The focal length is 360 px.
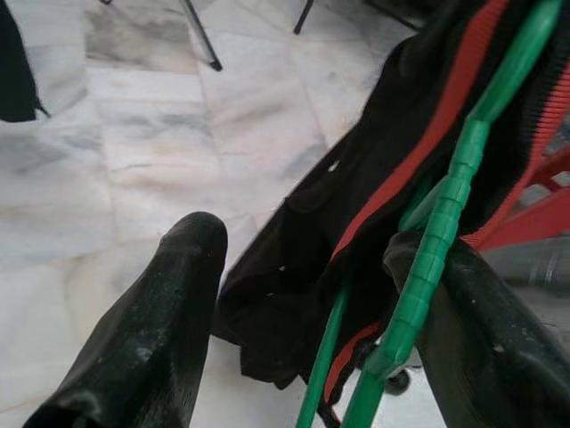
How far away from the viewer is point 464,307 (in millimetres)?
64

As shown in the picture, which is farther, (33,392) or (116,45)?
(116,45)

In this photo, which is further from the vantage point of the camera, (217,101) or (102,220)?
(217,101)

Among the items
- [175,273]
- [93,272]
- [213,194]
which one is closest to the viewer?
[175,273]

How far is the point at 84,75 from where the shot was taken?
0.951m

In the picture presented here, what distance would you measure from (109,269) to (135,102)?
461 mm

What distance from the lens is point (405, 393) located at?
0.752 meters

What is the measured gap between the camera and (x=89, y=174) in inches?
32.87

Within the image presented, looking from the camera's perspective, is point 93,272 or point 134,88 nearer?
point 93,272

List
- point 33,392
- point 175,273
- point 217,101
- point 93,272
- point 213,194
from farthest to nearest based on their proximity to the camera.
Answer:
point 217,101
point 213,194
point 93,272
point 33,392
point 175,273

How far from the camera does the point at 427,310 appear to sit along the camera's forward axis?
0.228ft

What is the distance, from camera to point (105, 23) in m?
1.050

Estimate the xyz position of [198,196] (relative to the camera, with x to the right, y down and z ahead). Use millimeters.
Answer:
(-214, -48, 861)

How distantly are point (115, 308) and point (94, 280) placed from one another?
77.0cm

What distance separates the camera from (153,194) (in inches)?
33.11

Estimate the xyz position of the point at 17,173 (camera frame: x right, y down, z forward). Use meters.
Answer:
(-0.620, -0.100, 0.810)

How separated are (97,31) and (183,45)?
248 millimetres

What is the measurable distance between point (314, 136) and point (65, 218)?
653 millimetres

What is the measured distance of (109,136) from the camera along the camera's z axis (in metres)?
0.886

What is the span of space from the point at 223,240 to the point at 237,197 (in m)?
0.792

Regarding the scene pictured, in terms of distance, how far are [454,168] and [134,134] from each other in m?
0.950

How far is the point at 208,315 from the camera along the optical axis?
0.082 metres

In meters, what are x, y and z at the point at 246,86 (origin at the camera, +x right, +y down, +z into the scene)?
(-0.119, -0.378, 1.039)
